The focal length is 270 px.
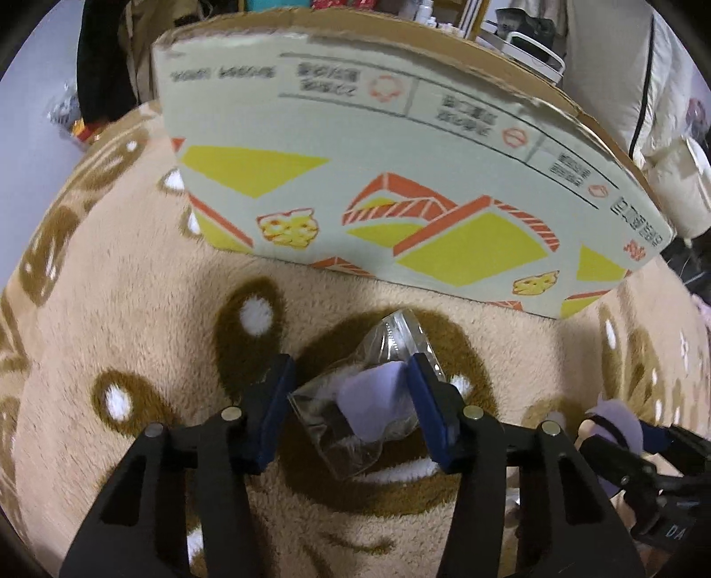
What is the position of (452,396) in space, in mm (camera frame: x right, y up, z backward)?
(35, -37, -85)

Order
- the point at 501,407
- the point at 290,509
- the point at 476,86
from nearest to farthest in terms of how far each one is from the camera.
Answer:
1. the point at 476,86
2. the point at 290,509
3. the point at 501,407

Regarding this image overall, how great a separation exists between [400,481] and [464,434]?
6.1 centimetres

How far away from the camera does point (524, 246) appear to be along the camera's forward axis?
0.328 ft

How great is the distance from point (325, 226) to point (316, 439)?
0.306 feet

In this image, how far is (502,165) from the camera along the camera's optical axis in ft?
0.228

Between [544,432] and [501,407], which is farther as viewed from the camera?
[501,407]

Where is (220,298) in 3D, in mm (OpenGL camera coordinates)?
(-65, -4, -126)

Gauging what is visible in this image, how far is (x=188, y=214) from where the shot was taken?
0.476ft

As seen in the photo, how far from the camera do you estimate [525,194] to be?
0.076m

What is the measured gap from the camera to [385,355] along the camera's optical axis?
121 millimetres

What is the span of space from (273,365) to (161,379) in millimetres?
61

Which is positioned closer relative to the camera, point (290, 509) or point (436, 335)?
point (290, 509)

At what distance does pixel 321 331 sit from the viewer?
0.426 feet

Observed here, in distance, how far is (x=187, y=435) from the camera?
0.215 feet

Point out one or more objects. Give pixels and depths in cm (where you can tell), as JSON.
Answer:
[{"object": "open cardboard box", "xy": [399, 178], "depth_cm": 8.3}, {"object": "clear zip bag", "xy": [368, 400]}]

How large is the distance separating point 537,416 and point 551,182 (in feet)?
0.454

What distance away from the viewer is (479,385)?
13.1 cm
